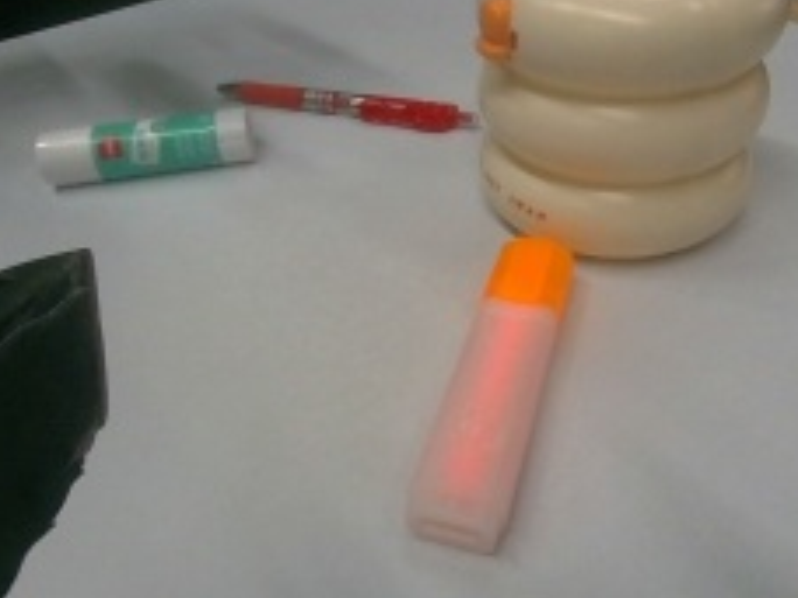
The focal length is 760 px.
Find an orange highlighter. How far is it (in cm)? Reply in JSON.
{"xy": [495, 382], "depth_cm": 21.6}
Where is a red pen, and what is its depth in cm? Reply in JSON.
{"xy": [351, 103], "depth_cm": 38.7}
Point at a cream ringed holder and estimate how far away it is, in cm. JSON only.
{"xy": [628, 82], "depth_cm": 23.2}
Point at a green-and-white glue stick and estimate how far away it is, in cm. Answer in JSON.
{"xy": [145, 145], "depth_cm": 34.5}
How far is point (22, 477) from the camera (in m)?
0.072
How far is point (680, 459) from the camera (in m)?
0.207
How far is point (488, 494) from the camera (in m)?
0.188
